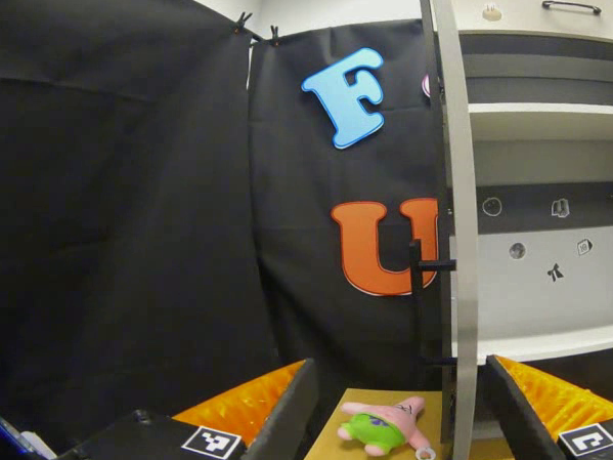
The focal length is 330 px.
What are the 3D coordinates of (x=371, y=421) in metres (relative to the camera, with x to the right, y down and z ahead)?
(0.104, 0.459, 0.575)

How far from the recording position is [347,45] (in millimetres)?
855

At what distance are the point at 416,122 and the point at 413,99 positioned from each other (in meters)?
0.077

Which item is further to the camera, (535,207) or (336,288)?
(336,288)

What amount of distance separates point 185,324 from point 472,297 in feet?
2.320

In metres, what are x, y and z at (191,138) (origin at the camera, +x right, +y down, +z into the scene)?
(-0.305, -0.251, 0.775)

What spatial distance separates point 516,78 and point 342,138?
487mm

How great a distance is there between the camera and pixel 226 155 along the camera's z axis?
2.837ft

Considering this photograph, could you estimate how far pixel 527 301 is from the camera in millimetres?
583

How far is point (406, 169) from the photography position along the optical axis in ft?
2.660

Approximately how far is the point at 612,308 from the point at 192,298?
1016 millimetres

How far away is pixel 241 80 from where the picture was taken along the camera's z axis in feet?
2.932

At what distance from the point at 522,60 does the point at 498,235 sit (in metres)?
0.415

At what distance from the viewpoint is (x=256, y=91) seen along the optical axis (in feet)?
3.034

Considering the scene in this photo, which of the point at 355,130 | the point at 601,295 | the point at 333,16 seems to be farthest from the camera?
the point at 333,16

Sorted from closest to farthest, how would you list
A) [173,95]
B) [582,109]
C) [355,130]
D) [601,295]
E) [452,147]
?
1. [452,147]
2. [582,109]
3. [601,295]
4. [173,95]
5. [355,130]

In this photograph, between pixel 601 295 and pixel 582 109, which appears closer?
pixel 582 109

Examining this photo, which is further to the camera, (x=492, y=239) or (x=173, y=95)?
(x=173, y=95)

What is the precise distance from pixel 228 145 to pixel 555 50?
0.809 meters

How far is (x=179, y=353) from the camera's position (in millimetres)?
697

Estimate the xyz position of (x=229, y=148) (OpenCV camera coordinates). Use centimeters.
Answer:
(-22.3, -24.9, 87.1)

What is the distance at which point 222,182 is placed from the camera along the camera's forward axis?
0.853 m

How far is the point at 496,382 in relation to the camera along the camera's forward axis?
114mm
